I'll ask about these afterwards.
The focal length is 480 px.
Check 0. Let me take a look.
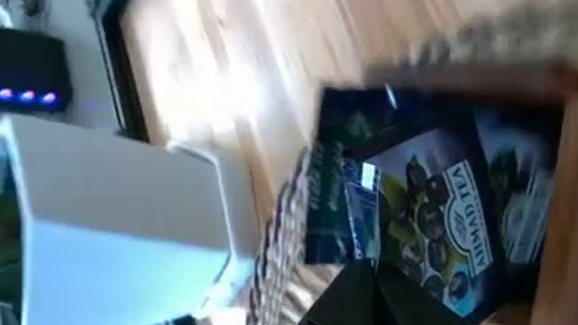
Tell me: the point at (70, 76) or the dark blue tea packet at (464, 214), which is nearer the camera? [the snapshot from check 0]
the dark blue tea packet at (464, 214)

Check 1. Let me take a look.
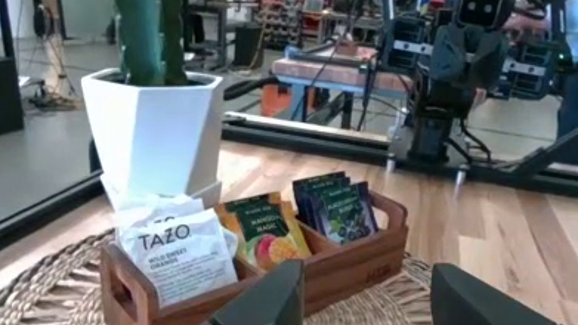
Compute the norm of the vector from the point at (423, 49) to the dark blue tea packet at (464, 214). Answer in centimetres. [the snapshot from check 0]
10.8 cm

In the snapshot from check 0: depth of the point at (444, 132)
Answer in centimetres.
15.0 cm

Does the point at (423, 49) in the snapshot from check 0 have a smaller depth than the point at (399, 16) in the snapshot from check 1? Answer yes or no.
yes

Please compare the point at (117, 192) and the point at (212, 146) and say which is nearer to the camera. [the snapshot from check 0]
the point at (117, 192)

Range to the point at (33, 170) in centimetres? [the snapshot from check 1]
294.7 cm

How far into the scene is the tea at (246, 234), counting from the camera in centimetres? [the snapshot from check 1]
37.7 cm

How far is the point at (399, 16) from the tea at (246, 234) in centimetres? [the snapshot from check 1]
33.0 cm

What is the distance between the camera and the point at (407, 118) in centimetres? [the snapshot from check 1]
71.7 cm

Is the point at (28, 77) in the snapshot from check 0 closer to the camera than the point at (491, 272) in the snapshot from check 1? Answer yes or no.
no

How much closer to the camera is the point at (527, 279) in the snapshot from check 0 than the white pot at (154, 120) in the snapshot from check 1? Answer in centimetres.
33.3 cm

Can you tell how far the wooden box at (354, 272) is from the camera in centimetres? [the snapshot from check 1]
38.2 cm

